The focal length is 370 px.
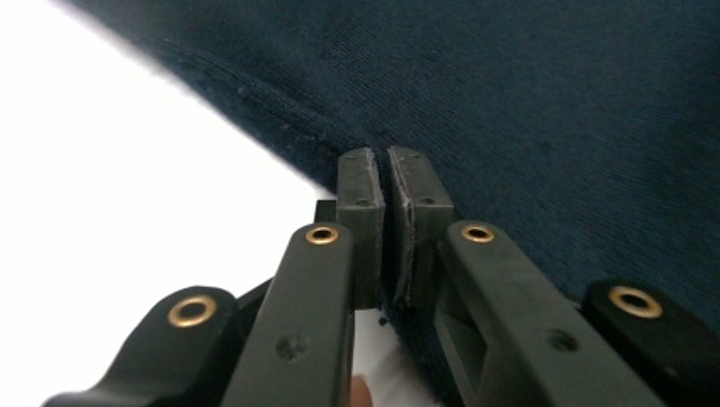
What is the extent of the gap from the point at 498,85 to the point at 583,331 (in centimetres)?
13.3

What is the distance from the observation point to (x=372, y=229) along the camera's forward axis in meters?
0.087

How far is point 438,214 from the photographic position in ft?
0.289

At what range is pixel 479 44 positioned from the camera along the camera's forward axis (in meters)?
0.165

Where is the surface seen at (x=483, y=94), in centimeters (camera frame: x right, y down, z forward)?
(5.4, -4.8, 16.1)

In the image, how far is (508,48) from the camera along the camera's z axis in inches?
6.54

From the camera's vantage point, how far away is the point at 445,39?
0.537 ft

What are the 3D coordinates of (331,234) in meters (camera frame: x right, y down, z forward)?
(-0.006, 0.007, 0.078)

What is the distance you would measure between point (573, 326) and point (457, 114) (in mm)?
117

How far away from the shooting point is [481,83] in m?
0.162

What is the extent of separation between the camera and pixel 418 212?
0.289ft

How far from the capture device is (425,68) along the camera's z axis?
161 millimetres

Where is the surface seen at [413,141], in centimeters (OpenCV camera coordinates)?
(2.2, -2.5, 15.1)

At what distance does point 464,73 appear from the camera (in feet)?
0.530
